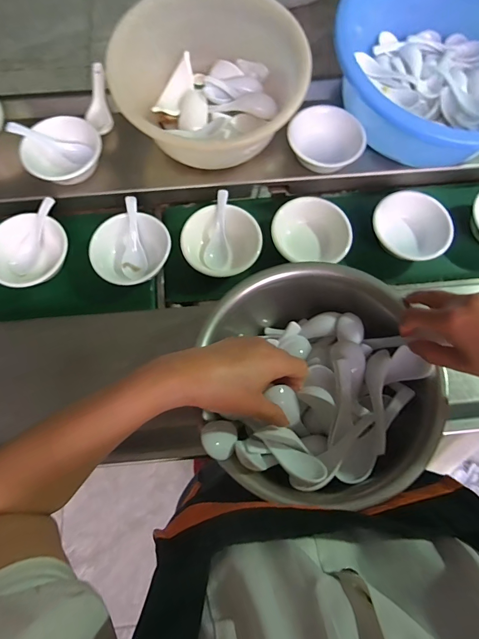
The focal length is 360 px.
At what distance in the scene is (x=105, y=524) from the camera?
3.995ft

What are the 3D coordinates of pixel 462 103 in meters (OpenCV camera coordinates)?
(0.336, -0.325, 0.548)

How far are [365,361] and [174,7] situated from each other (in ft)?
1.807

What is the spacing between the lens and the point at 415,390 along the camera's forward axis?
1.249 feet

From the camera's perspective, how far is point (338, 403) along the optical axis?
37.8 cm

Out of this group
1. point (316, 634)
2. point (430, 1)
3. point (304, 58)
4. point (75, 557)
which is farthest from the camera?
point (75, 557)

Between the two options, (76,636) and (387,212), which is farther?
(387,212)

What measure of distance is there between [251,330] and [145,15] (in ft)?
1.526

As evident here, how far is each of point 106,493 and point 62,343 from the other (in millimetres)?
978

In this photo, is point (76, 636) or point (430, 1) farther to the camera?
point (430, 1)

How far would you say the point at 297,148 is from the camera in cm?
53.5

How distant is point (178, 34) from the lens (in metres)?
0.543

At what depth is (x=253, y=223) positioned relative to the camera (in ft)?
1.732

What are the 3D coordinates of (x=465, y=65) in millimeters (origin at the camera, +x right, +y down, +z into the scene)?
(357, -402, 574)

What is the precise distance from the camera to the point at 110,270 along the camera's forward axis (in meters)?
0.527

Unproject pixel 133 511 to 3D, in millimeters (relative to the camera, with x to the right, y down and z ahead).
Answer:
(-364, 656, 1242)

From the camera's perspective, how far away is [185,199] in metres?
0.592

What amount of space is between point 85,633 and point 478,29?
887mm

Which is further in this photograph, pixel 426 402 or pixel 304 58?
pixel 304 58

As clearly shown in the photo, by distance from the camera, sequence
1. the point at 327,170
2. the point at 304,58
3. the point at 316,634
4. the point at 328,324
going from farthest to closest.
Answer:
the point at 327,170 > the point at 304,58 > the point at 328,324 > the point at 316,634

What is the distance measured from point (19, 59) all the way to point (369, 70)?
2040mm

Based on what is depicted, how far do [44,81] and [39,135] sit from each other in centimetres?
174.7

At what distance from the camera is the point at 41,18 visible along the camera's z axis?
74.30 inches
